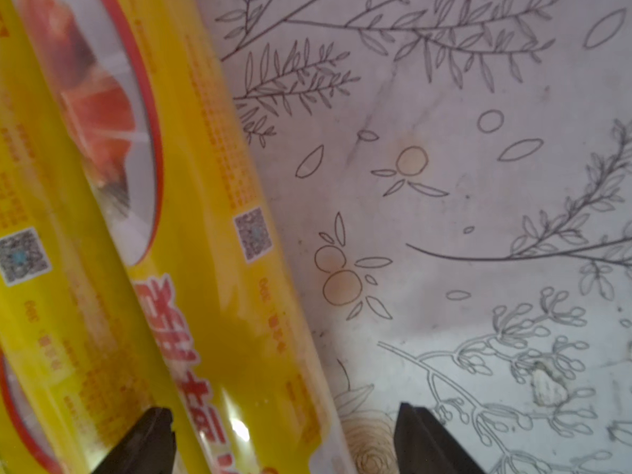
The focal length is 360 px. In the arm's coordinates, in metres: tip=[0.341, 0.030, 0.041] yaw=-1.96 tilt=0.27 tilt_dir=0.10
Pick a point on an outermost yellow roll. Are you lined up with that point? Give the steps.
Outermost yellow roll: pixel (198, 269)
Where the gripper would land: (283, 433)
Offset right in the picture: about -0.020 m
Offset up in the picture: about 0.044 m
Picture right, in the arm's axes = (cos(yaw), sin(yaw)) = (cos(-1.96), sin(-1.96)) = (-0.379, -0.925)
Picture up, in the arm's axes = (-sin(yaw), cos(yaw)) = (0.925, -0.379)
Move = offset right * picture right + offset up * picture up = -0.020 * (-0.379, -0.925) + 0.044 * (0.925, -0.379) = (0.048, 0.002) m
New position = tip + move = (0.341, 0.030) + (0.048, 0.002) = (0.389, 0.032) m
Distance to move = sqrt(0.048^2 + 0.002^2) = 0.048 m
Lined up (within 0.02 m)? 0.048 >= 0.02, so no
